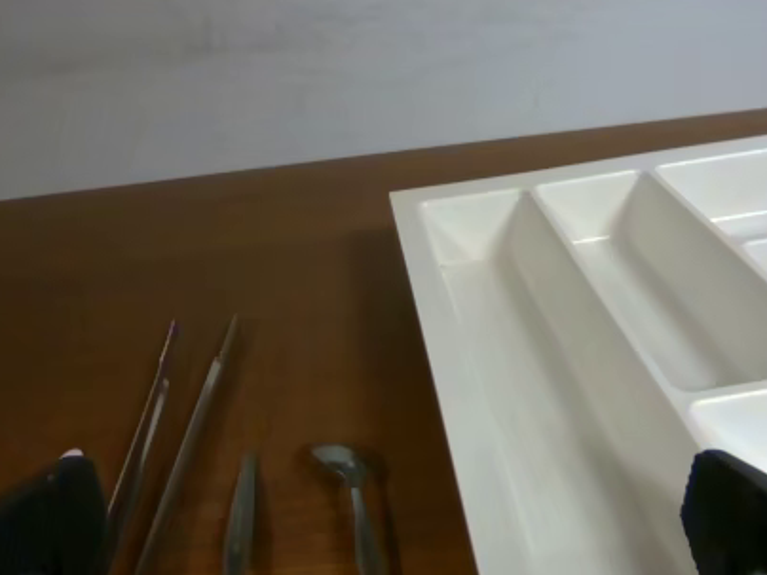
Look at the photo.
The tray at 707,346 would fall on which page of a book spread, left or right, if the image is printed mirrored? Left.
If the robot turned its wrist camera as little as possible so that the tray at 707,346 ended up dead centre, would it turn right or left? Right.
